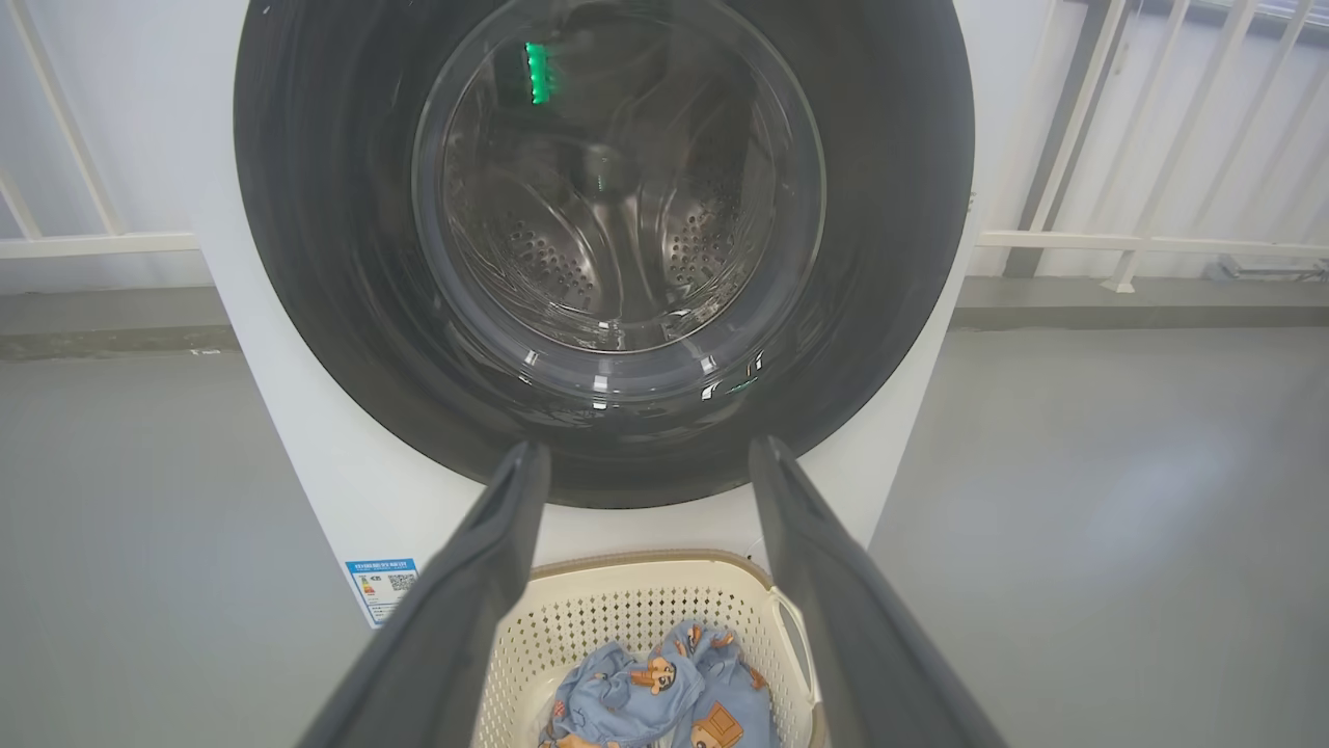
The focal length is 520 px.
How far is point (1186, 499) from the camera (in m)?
0.77
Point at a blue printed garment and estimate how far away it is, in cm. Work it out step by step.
Location: (625, 699)
Opposite edges: (554, 695), (699, 695)
Span in pixels = 699 − 554 = 145 px
True span ≈ 13.0 cm
Distance from the camera = focal length × true span ÷ span in pixels = 520 × 13.0 ÷ 145 = 46.6 cm
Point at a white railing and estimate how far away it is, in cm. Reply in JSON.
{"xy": [1229, 224], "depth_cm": 125.8}
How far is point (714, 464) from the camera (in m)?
0.45
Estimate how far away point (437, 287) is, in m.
0.38
